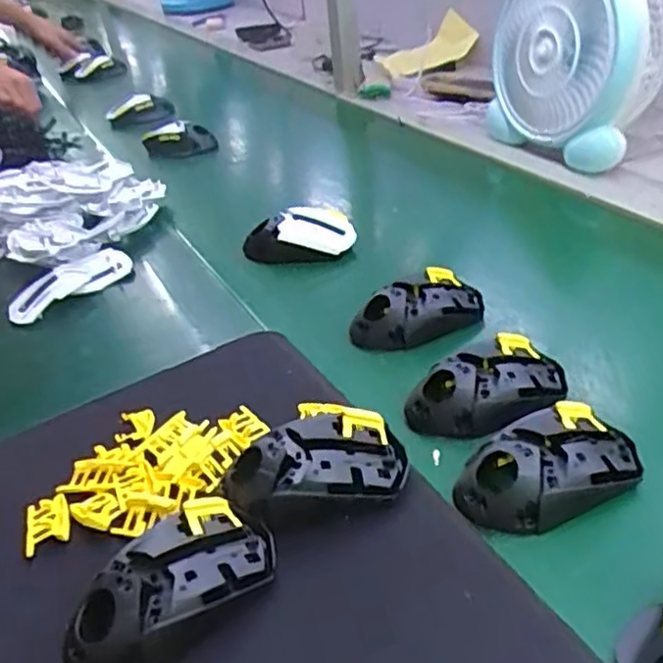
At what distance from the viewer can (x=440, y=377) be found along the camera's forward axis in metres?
0.504

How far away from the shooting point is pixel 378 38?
1574 mm

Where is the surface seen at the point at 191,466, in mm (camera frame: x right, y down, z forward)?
(-91, 88, 453)

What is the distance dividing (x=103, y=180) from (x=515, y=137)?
539 millimetres

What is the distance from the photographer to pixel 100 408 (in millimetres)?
540

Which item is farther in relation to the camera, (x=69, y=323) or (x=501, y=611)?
(x=69, y=323)

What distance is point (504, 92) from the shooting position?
91.0 centimetres

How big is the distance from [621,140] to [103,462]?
0.666 meters

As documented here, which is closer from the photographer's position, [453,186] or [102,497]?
[102,497]

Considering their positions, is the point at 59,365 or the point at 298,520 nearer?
the point at 298,520

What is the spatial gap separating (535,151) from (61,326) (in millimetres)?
633

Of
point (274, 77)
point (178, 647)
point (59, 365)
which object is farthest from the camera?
point (274, 77)

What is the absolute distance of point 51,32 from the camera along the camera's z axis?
144.0 cm

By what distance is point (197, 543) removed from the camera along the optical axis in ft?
1.248

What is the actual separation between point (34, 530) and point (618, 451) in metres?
0.369

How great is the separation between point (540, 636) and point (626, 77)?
63.6 centimetres

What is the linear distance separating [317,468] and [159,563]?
4.05 inches

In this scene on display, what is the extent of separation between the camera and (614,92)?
2.532 feet

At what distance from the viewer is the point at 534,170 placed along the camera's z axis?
0.913 meters

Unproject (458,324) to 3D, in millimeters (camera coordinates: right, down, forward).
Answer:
(108, -6, 588)

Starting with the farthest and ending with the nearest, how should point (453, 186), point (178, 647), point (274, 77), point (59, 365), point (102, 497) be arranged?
point (274, 77) → point (453, 186) → point (59, 365) → point (102, 497) → point (178, 647)

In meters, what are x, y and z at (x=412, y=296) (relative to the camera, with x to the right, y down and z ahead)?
(0.069, -0.030, 0.590)

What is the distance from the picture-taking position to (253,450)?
1.430 feet
